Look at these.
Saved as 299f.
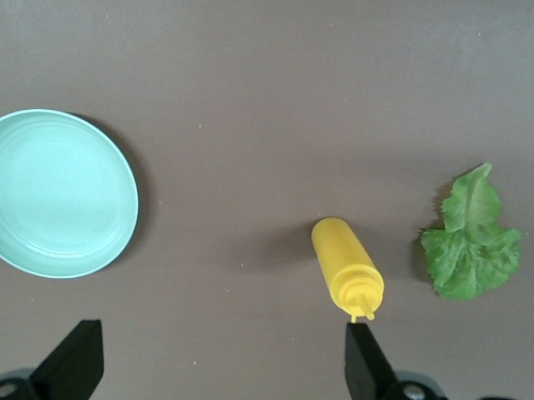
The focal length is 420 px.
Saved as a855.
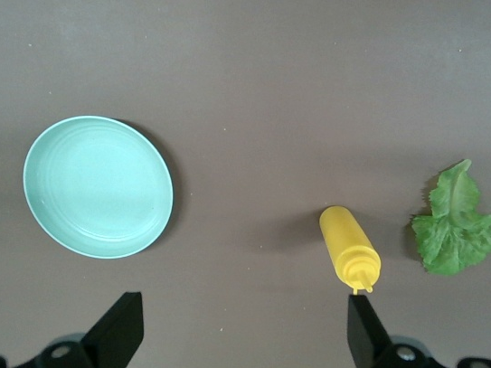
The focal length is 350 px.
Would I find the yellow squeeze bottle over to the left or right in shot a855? Right
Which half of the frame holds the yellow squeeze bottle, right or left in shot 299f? Right
